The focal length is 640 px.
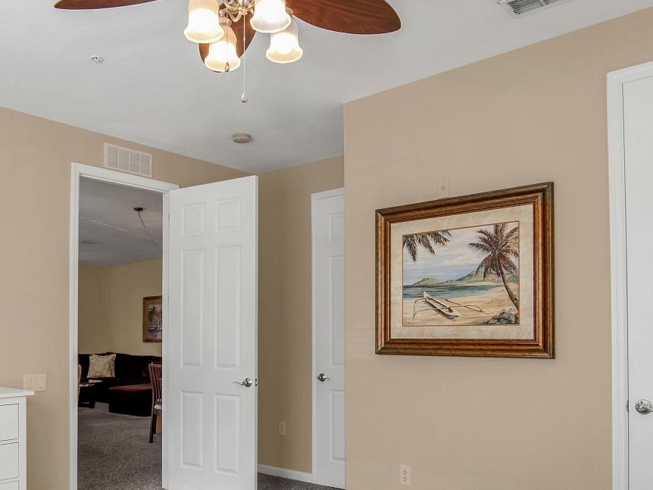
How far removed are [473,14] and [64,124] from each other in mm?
2648

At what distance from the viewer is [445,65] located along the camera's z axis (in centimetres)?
349

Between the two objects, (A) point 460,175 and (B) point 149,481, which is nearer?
(A) point 460,175

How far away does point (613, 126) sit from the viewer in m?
3.00

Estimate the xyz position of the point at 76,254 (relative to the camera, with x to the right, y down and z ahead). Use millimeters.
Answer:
(-1668, 59, 4096)

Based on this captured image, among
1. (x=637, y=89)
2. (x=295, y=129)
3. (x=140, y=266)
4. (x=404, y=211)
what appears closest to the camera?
(x=637, y=89)

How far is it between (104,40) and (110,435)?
205 inches

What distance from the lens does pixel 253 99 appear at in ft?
12.7

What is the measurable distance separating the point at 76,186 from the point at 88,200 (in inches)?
90.7

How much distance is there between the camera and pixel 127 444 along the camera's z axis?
6.40 m

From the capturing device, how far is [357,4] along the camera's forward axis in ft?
7.17

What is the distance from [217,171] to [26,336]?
2.13 metres

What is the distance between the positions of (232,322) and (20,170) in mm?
1700

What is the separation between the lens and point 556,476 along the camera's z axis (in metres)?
2.93

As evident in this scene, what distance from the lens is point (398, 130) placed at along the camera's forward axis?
3.71m

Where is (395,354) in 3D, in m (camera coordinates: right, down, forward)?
(0.37, 0.60, 3.50)

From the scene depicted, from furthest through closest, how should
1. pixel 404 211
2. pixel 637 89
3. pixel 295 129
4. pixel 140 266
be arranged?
1. pixel 140 266
2. pixel 295 129
3. pixel 404 211
4. pixel 637 89

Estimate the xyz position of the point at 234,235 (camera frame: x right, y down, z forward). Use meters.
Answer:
(-0.66, -0.06, 4.50)

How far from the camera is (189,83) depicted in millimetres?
3608

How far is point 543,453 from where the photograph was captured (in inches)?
117

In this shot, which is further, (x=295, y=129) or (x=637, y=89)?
(x=295, y=129)

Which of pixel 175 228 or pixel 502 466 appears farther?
pixel 175 228

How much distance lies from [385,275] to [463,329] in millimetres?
545
